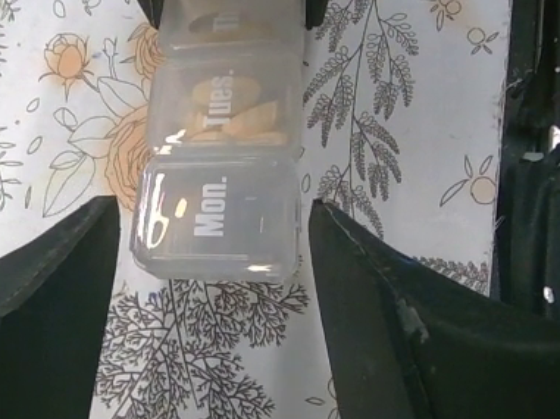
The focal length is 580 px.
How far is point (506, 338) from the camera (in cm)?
6.3
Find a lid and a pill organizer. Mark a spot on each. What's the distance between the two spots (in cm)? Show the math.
Lid: pixel (212, 219), depth ≈ 14.4 cm
Pill organizer: pixel (249, 12), depth ≈ 16.0 cm
Offset across the image ≈ 5.6 cm
Depth offset = 16.0 − 14.4 = 1.6 cm
Straight-line distance = √(offset across the image² + depth offset²) = √(5.6² + 1.6²) = 5.8 cm
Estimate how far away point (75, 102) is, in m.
0.209
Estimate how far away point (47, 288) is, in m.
0.090
